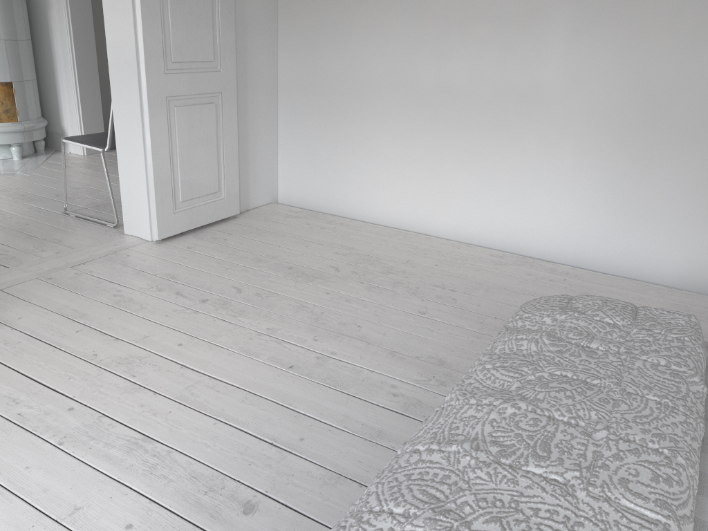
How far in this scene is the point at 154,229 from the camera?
3.31 m

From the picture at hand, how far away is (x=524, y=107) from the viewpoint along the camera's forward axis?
3244 mm

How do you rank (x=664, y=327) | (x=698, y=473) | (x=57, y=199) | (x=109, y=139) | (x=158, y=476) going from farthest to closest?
(x=57, y=199) → (x=109, y=139) → (x=158, y=476) → (x=664, y=327) → (x=698, y=473)

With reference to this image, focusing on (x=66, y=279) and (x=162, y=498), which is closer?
(x=162, y=498)

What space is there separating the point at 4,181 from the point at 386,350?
3.52 metres

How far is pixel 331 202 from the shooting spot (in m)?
4.06

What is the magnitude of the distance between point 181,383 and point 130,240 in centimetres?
153

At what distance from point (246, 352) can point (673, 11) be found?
242cm

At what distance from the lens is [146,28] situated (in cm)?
297

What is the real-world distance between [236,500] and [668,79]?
8.67ft

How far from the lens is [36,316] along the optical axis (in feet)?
8.13

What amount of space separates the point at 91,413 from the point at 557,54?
8.73 ft

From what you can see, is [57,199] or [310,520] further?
[57,199]

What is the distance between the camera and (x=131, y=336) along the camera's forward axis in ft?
7.73

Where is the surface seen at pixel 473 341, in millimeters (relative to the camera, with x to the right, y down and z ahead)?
(472, 311, 2429)

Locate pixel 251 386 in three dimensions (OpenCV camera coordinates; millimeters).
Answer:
(-346, 414, 2068)

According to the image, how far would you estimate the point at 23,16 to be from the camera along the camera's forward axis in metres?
4.93

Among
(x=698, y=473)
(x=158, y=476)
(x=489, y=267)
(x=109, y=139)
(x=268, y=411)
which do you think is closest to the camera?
(x=698, y=473)

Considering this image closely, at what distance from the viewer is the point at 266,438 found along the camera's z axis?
71.1 inches

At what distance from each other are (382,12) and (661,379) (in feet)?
9.75

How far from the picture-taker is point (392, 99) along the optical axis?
11.9 ft

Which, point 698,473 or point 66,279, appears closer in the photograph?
point 698,473

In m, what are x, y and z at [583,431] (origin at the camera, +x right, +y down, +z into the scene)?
(0.33, 0.24, 0.88)
